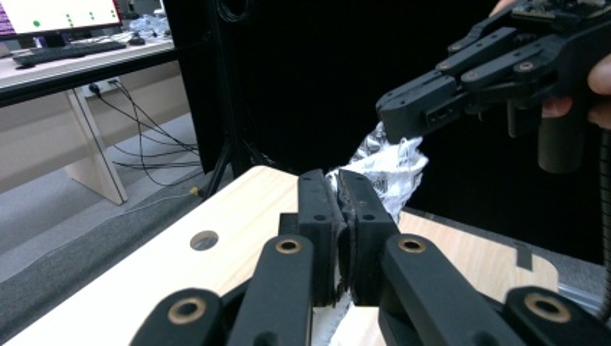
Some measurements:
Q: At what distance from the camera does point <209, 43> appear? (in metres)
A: ~1.31 m
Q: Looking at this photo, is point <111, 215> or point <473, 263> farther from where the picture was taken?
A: point <111, 215>
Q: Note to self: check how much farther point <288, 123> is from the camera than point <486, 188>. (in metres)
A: ~0.33 m
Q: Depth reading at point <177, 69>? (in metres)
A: ~1.76 m
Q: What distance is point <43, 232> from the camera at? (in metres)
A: ~1.53 m
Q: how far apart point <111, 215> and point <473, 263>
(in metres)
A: ~1.71 m
